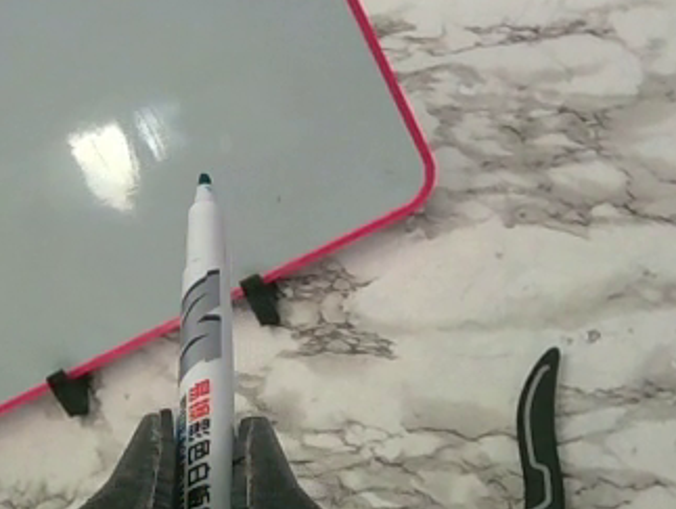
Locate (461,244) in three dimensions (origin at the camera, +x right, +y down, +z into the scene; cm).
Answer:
(7.0, -0.5, 48.7)

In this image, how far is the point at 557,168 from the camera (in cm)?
49.4

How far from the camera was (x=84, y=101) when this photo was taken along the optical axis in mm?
450

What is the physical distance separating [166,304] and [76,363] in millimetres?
76

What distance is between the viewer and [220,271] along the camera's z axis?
16.7cm

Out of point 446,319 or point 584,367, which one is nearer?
point 584,367

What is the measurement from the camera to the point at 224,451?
0.420 feet

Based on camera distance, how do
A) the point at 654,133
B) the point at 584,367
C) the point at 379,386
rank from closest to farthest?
1. the point at 584,367
2. the point at 379,386
3. the point at 654,133

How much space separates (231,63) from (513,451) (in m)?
0.248

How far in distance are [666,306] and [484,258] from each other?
0.100m

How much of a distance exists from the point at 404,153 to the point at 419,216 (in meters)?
0.050

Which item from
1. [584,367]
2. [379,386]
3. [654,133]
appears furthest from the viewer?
[654,133]

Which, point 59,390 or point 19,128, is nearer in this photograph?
point 19,128

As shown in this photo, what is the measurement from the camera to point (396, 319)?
1.549 ft

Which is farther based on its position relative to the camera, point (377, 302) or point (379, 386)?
point (377, 302)

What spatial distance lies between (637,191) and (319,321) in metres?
0.189

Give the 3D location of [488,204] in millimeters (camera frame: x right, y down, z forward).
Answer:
(87, -29, 498)

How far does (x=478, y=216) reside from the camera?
0.495m

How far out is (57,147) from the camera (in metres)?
0.459

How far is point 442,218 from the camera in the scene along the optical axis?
50.5 centimetres

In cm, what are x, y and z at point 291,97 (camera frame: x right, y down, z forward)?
(-2.6, -8.5, 45.9)

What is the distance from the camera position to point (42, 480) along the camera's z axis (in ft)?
1.653

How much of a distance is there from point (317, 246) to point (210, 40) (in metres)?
0.133
